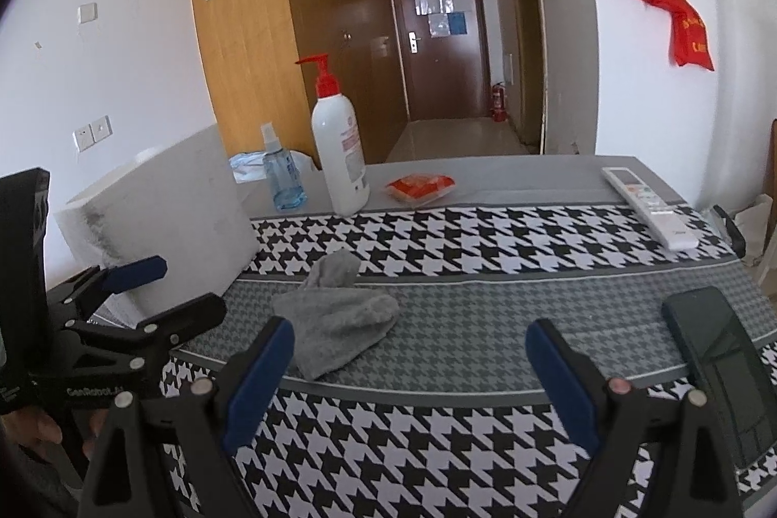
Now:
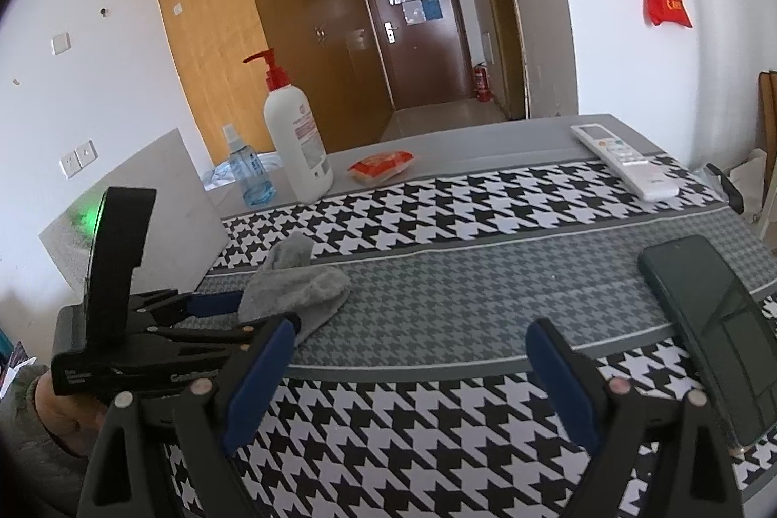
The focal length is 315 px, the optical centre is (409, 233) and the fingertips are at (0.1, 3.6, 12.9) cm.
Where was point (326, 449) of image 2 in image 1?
[343, 464]
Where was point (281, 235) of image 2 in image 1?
[318, 246]
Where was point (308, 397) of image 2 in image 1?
[327, 413]
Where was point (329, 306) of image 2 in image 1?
[378, 329]
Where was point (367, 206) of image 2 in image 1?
[409, 228]
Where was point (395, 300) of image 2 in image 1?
[446, 328]
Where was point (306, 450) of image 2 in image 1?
[324, 463]
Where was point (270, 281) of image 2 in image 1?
[317, 298]
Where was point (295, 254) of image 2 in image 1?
[342, 272]
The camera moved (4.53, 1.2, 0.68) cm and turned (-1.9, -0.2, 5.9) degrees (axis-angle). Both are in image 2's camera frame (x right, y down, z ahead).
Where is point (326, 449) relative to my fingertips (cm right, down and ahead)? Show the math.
Same point in image 1: (343, 464)
Lens distortion: too large to triangulate
Depth ≈ 13.8 cm
Right of the camera ≈ -4.5 cm
Down from the camera ≈ 11.8 cm
From the fingertips = (right, down, depth) - fingertips = (-4.5, 11.8, 13.8) - (0.1, 3.6, 12.9) = (-4.6, 8.2, 0.9) cm
Would the fingertips close on that exact spot? no
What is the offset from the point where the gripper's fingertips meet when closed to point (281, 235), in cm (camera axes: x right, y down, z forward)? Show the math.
Same point in image 1: (318, 246)
Lens distortion: too large to triangulate
Depth ≈ 33.4 cm
Right of the camera ≈ -14.3 cm
Down from the camera ≈ 0.2 cm
From the fingertips = (right, down, depth) - fingertips = (-14.3, 0.2, 33.4) - (0.1, 3.6, 12.9) = (-14.4, -3.4, 20.5) cm
Would the fingertips close on that exact spot? no
